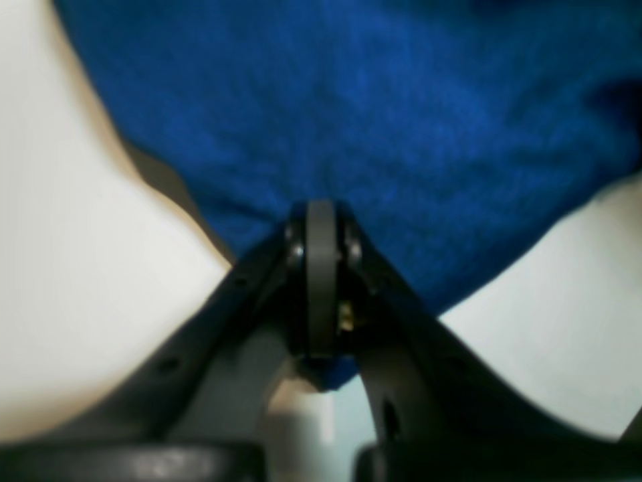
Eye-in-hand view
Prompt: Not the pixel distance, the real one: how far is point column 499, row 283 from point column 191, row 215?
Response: 12.5 centimetres

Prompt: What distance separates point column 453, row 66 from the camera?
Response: 15.7 centimetres

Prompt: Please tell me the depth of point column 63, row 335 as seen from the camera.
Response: 12.2 centimetres

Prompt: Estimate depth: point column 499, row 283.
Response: 14.9 centimetres

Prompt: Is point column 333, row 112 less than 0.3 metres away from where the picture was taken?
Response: Yes

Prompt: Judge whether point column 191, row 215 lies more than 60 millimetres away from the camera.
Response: Yes

